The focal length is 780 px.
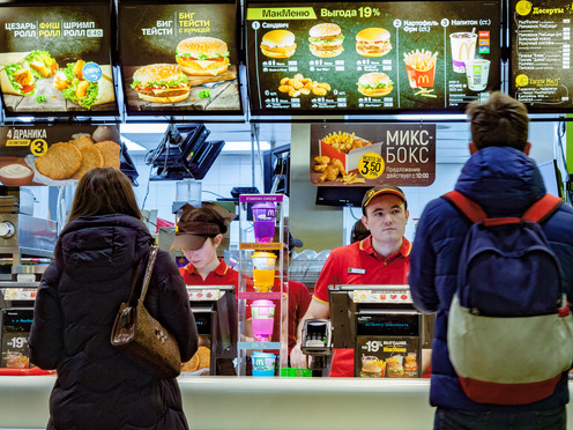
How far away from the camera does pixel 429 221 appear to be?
80.4 inches

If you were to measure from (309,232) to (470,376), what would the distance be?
531 centimetres

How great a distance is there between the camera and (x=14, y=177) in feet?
16.4

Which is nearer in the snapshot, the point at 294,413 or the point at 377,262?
the point at 294,413

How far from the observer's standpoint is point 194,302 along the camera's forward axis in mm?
3191

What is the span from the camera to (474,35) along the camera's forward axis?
446 centimetres

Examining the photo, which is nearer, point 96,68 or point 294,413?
point 294,413

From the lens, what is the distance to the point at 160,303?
2373mm

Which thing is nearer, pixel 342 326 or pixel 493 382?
pixel 493 382

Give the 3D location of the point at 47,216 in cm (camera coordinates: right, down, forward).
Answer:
(-329, 3, 1097)

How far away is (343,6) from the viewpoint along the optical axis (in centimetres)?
455

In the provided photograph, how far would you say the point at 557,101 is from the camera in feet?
14.5

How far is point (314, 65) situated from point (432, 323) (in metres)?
2.05

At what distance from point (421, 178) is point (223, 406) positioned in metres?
2.48

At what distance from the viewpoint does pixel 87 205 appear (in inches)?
95.2

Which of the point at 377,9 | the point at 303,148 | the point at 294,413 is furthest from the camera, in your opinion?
the point at 303,148

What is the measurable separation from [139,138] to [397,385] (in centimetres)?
978

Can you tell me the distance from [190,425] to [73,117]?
2590mm

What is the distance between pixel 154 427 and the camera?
233 centimetres

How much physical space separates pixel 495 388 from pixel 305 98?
2952 mm

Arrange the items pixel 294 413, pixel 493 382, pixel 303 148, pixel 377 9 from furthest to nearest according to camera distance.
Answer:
pixel 303 148
pixel 377 9
pixel 294 413
pixel 493 382

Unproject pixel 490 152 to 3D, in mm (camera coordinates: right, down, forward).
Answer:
(534, -165, 2014)

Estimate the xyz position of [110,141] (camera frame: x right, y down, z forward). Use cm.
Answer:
(-110, -46, 492)
